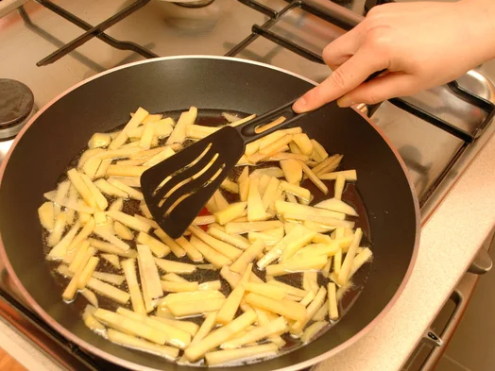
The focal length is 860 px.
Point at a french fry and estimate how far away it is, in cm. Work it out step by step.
Pixel: (219, 336)
Endpoints: (186, 357), (255, 313)
Size in the image = √((255 − 186)² + (357 − 313)²) = 82 px
Physical size ≈ 5.6 cm
Depth = focal length × physical size / size in the image = 860 × 5.6 / 82 = 58.7 cm
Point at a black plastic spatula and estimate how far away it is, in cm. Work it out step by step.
Pixel: (201, 170)
Endpoints: (150, 211), (294, 100)
Size in the image = √((294 − 150)² + (211 − 100)²) = 182 px
Physical size ≈ 13.6 cm
Depth = focal length × physical size / size in the image = 860 × 13.6 / 182 = 64.3 cm
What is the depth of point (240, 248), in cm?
65.5
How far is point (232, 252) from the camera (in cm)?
64.7
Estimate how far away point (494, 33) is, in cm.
60.4
